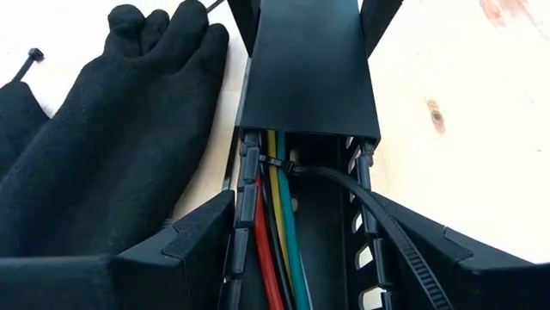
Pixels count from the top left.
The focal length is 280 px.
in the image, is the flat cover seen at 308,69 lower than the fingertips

No.

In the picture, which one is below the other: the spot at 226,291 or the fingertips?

The spot at 226,291.

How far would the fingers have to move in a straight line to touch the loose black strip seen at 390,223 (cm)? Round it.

Roughly 4 cm.

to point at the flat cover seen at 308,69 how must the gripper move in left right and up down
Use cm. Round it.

Right 0 cm and up 5 cm.

